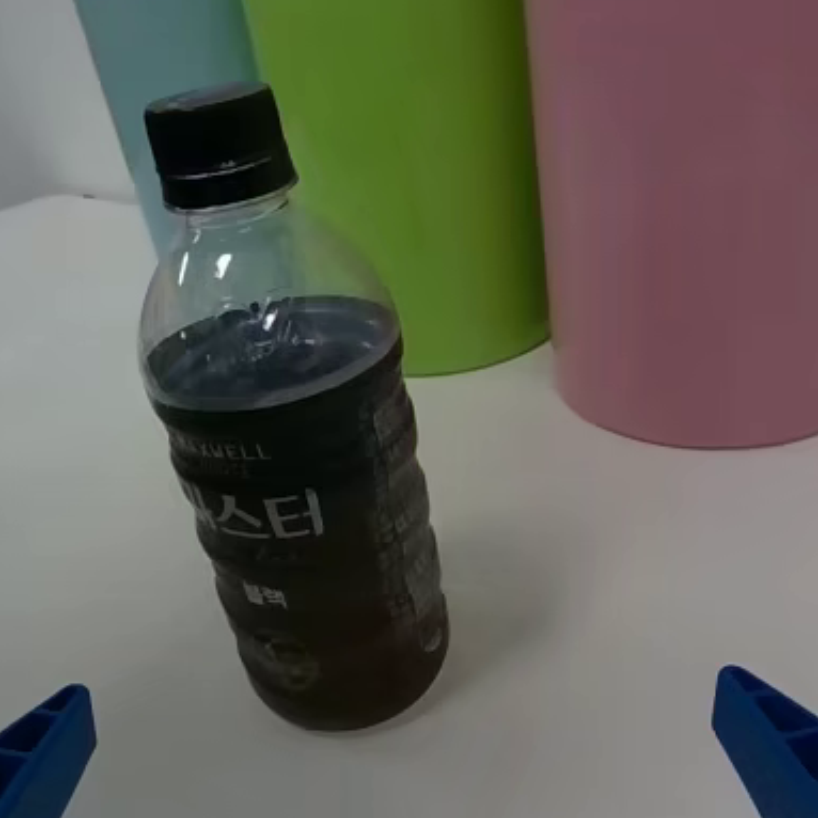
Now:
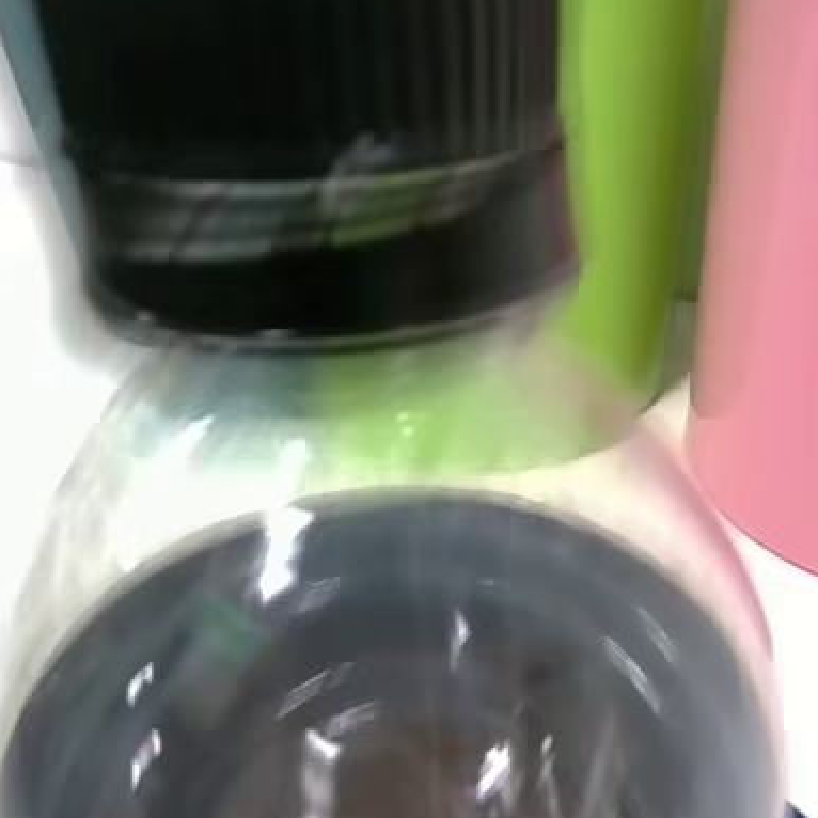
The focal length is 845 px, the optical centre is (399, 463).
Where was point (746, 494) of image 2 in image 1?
[579, 396]
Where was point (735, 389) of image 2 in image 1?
[565, 325]
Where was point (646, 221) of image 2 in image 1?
[518, 221]
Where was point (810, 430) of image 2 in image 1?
[600, 345]
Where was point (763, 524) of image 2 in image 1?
[589, 415]
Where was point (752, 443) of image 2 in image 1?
[577, 359]
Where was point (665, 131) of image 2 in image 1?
[522, 162]
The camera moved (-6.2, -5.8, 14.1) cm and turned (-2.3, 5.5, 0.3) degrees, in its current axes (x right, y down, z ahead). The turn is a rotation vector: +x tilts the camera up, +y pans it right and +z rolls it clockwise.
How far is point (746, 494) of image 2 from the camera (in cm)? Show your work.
In image 1: (579, 396)
Lens distortion: small
With the camera's turn undone = (579, 396) rotated by (2.3, -5.5, -0.3) degrees = (496, 362)
Parallax in x = 496 - 746 = -250 px
Pixels from centre = 496 - 399 = 97 px
Depth = (focal length * move right - pixels from centre * move ahead) / parallax = (845 * (-6.2) - 97 * 14.1) / (-250) = (-5239 - 1367.7) / (-250) = -6606.7 / (-250) = 26.4 cm
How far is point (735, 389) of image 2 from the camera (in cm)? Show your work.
In image 1: (565, 325)
Lens distortion: small
With the camera's turn undone = (565, 325) rotated by (2.3, -5.5, -0.3) degrees = (482, 291)
Parallax in x = 482 - 735 = -253 px
Pixels from centre = 482 - 399 = 83 px
Depth = (focal length * move right - pixels from centre * move ahead) / parallax = (845 * (-6.2) - 83 * 14.1) / (-253) = (-5239 - 1170.3) / (-253) = -6409.3 / (-253) = 25.3 cm
